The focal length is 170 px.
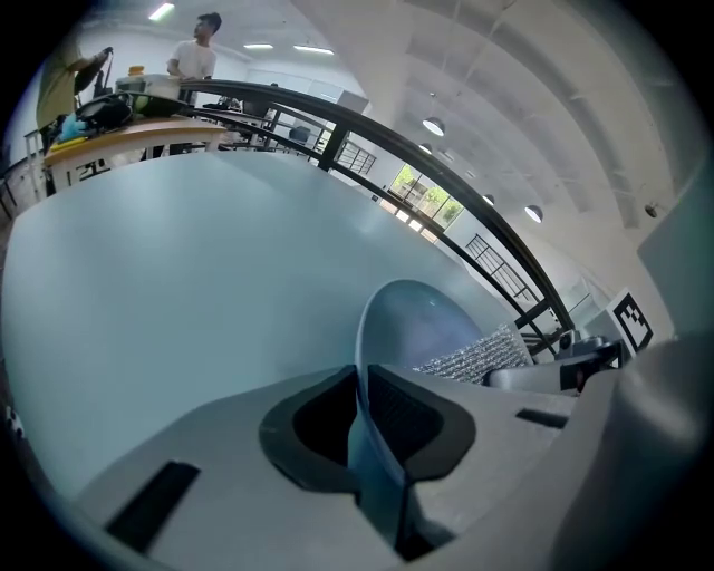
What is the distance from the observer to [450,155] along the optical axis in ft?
15.370

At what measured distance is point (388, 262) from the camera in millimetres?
309

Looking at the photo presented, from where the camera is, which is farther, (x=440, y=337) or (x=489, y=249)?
(x=489, y=249)

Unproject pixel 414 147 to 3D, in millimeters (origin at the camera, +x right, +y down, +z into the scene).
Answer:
(217, -532, 537)

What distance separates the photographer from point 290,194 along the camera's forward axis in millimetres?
300

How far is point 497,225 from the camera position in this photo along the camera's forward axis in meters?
0.601

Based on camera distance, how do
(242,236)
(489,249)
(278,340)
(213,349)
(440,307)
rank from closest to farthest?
1. (213,349)
2. (278,340)
3. (242,236)
4. (440,307)
5. (489,249)

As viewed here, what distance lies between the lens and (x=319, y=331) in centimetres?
14.8

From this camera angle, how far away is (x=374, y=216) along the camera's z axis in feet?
1.521

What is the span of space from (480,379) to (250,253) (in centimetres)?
25.1

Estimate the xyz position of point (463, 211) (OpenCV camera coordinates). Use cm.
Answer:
(430.2, -296.9, 598.8)

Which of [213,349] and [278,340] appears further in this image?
[278,340]

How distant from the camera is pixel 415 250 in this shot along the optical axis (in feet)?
1.464

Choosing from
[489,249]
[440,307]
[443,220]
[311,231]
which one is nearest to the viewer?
[440,307]

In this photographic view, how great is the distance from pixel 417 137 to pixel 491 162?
2.684 meters

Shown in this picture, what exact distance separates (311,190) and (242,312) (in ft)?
1.175

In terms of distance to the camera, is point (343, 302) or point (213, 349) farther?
point (343, 302)

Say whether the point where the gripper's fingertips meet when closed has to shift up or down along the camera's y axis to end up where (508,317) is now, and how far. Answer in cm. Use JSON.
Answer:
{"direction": "down", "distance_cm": 10.0}

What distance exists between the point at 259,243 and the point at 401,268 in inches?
9.61

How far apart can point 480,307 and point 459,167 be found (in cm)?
700.6

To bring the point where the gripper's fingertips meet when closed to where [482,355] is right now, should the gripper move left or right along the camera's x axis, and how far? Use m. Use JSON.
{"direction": "right", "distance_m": 0.098}

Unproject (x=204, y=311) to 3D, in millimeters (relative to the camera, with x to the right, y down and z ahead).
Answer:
(-119, 22, 102)

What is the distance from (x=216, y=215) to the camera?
167 mm

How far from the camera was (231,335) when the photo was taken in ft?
0.343

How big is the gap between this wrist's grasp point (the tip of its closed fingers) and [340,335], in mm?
53

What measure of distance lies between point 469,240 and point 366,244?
26.592 ft

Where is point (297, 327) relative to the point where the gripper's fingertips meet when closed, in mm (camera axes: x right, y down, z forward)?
(-62, -15, 29)
